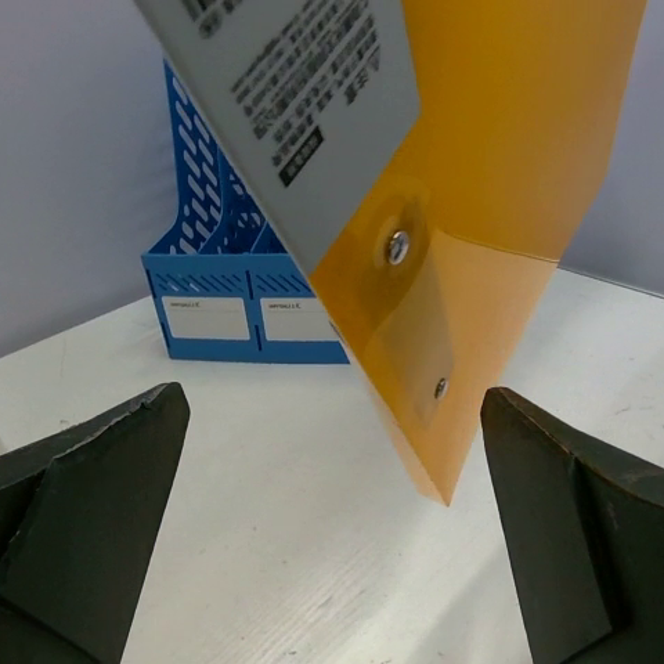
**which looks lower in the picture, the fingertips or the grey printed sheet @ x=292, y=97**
In the picture, the fingertips appear lower than the grey printed sheet @ x=292, y=97.

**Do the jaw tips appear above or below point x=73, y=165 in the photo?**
In the photo, the jaw tips are below point x=73, y=165.

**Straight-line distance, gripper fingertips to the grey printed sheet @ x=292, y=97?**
Looks like 86 mm.

